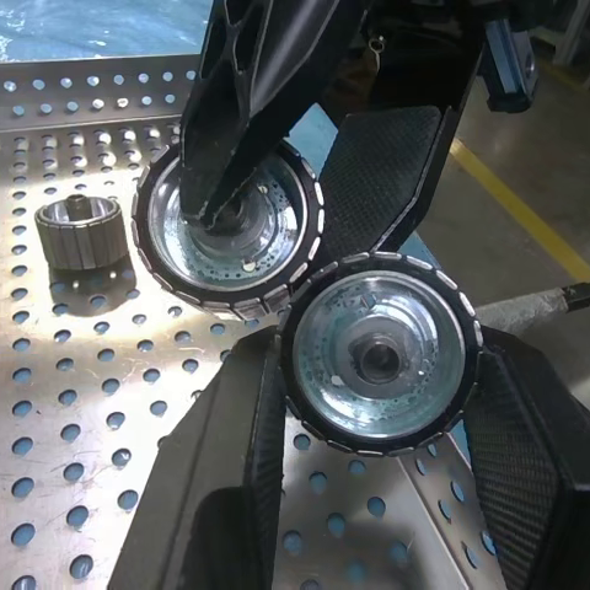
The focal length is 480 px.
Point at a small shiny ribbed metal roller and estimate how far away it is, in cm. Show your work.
Pixel: (81, 228)
Opposite edges: (75, 194), (87, 268)
Apparent size = √((87 - 75)² + (268 - 194)²) = 75 px
Physical size ≈ 3.1 cm
Distance from the camera = focal length · physical size / apparent size = 480 · 3.1 / 75 = 19.8 cm
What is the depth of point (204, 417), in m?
0.075
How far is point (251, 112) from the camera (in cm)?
7.7
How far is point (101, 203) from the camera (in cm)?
21.2
